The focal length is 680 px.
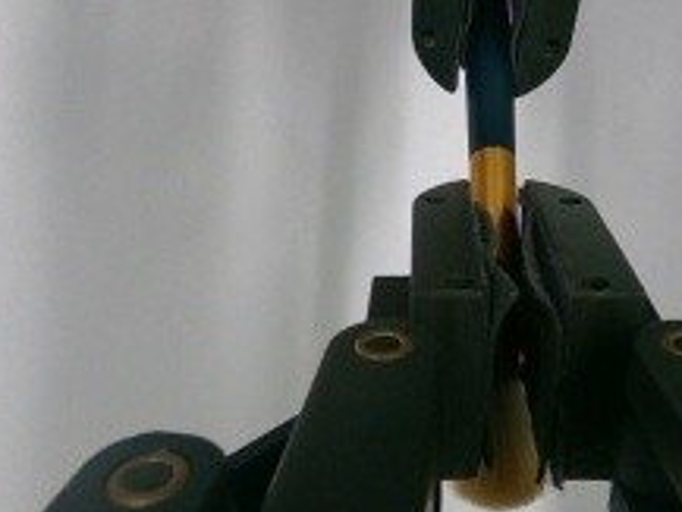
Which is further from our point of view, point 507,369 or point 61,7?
point 61,7

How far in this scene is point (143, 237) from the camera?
0.195 m

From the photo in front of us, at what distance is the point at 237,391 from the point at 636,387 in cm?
14.1

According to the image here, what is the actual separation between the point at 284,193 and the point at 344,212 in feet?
0.056

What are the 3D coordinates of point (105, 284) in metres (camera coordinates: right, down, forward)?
(-0.062, 0.008, 0.195)

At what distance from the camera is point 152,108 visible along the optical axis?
195 millimetres

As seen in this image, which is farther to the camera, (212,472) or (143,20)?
(143,20)

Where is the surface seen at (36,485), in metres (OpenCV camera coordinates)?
(-0.080, 0.061, 0.194)

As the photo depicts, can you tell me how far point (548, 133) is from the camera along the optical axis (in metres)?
0.193

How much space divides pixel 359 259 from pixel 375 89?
48 mm

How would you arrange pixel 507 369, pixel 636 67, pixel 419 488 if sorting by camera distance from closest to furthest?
pixel 419 488 → pixel 507 369 → pixel 636 67

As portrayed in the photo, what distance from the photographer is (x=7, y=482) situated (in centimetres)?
19.4

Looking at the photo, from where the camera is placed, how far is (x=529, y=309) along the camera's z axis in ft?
0.278

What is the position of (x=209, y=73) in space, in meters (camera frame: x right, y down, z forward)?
(-0.035, -0.050, 0.195)

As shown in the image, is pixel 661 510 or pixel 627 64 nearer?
pixel 661 510

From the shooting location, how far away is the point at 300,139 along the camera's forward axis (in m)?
0.194

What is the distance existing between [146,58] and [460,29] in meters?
0.115

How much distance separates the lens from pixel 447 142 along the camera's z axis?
0.634 feet

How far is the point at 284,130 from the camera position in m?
0.194

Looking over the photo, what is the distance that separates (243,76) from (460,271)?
133 millimetres

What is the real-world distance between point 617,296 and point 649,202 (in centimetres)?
13.5

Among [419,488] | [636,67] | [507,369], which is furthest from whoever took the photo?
[636,67]

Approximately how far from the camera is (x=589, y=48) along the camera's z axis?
7.59 inches
